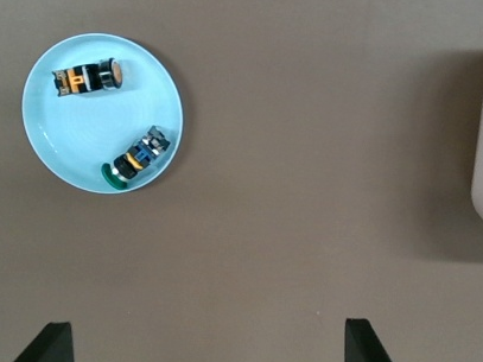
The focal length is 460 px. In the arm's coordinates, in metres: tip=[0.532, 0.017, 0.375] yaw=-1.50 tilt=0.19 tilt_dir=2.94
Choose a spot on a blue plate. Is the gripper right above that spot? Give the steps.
Blue plate: at (77, 132)
Where the gripper would land: (249, 118)
Gap right in the image ~ -0.203 m
Gap up in the image ~ -0.014 m
Image right, in the arm's axes = (cos(yaw), sin(yaw)) = (cos(-1.50), sin(-1.50)) = (0.071, -0.997)
Image up, in the arm's axes = (-sin(yaw), cos(yaw)) = (0.997, 0.071)
Move = gap right * image right + gap up * image up = -0.203 * (0.071, -0.997) + (-0.014) * (0.997, 0.071) = (-0.028, 0.201) m
Goal = tip + move = (0.532, 0.017) + (-0.028, 0.201) = (0.504, 0.218) m
Length of the move = sqrt((-0.028)**2 + 0.201**2) = 0.203 m
Lined up (within 0.02 m)? 0.203 >= 0.02, so no
